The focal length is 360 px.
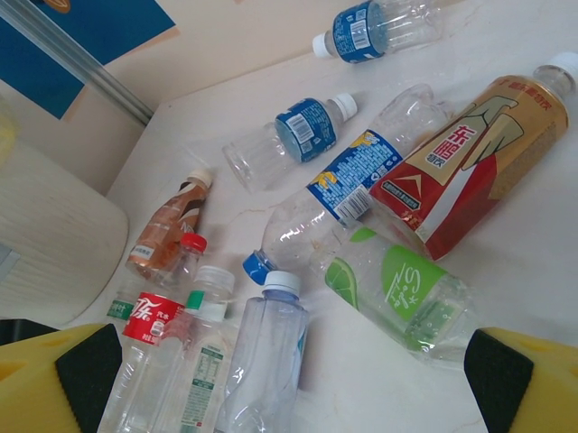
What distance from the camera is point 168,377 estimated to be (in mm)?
326

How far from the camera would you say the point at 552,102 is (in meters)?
0.240

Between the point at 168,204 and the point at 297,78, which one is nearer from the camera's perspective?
the point at 168,204

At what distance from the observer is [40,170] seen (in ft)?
1.533

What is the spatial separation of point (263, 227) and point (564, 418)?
358 mm

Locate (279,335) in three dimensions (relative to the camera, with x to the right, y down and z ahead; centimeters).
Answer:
(-0.6, 9.5, 28.5)

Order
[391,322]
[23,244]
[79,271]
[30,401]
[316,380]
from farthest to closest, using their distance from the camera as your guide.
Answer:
[79,271] > [23,244] > [316,380] > [391,322] > [30,401]

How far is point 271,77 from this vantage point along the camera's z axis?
584mm

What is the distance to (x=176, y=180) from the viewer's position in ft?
1.909

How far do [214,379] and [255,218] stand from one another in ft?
0.603

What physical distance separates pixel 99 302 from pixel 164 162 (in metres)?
0.261

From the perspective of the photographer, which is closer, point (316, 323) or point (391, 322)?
point (391, 322)

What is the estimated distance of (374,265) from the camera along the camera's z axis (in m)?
0.247

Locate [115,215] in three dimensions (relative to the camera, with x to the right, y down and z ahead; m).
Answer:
(-0.278, -0.002, 0.571)

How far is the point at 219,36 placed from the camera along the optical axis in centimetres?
58.5

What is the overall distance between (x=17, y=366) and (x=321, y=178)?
0.878 feet

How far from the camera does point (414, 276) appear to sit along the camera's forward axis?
22.7 cm

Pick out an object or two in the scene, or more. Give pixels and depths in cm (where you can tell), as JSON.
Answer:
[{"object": "clear white-capped bottle", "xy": [266, 362]}, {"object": "green lime-label bottle", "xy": [397, 289], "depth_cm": 22.9}]
